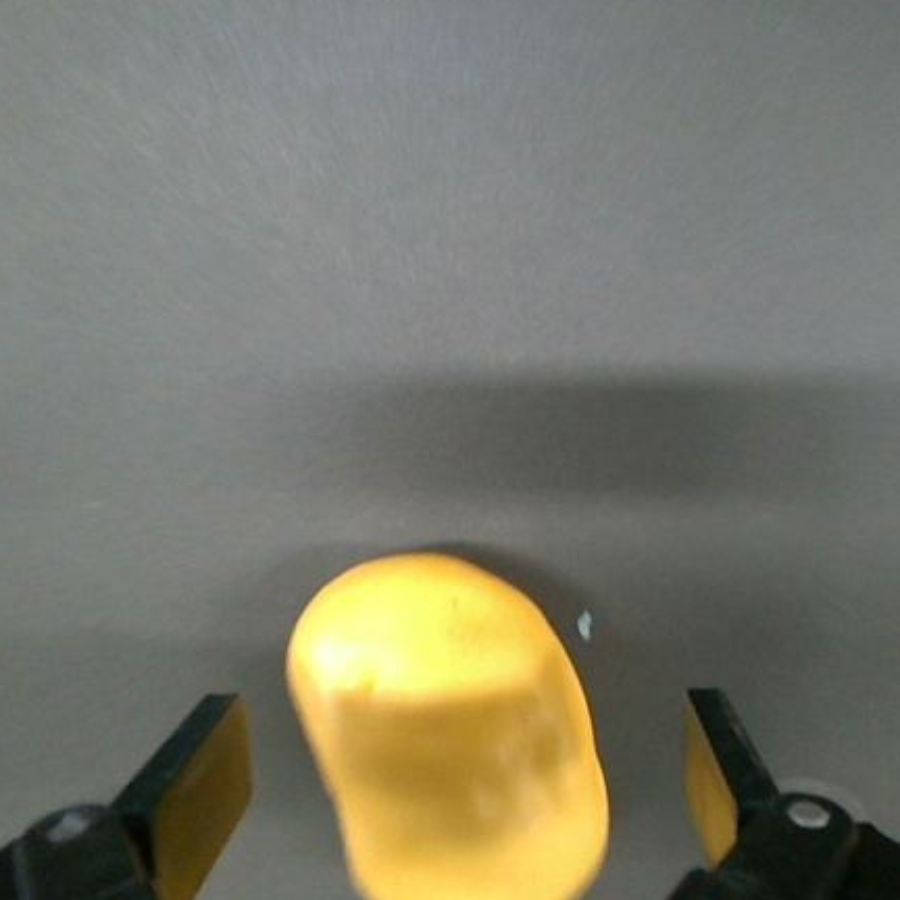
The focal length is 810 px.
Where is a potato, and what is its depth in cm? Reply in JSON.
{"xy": [446, 736], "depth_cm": 16.8}
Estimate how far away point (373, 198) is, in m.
0.189
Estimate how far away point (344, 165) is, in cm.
18.7
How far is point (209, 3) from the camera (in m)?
0.180
